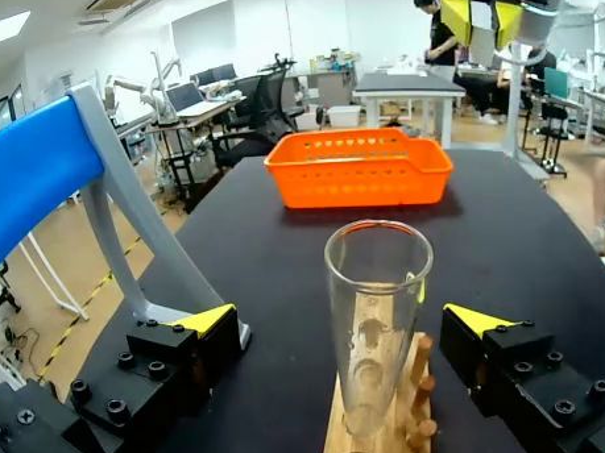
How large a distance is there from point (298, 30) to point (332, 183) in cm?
505.6

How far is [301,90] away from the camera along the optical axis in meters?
3.795

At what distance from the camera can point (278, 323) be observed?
0.944 ft

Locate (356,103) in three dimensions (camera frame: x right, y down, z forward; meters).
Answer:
(0.775, -1.832, 3.821)

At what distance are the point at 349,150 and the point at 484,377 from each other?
0.500m

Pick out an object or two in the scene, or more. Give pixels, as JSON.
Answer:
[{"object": "test tube", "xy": [377, 306]}]

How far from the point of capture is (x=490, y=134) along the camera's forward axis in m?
2.677

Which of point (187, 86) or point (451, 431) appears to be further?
point (187, 86)

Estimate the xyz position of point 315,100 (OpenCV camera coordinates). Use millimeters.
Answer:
(153, -1756, 3638)

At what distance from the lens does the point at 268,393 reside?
0.727ft

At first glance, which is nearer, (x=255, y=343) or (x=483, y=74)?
(x=255, y=343)

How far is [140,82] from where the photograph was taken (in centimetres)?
205.1

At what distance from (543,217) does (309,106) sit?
11.846ft

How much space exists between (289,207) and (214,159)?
2.231 m

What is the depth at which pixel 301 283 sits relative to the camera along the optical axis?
33.1 cm

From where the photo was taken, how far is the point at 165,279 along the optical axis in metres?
0.369

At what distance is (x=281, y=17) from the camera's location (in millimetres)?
4151

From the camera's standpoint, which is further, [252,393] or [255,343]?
[255,343]
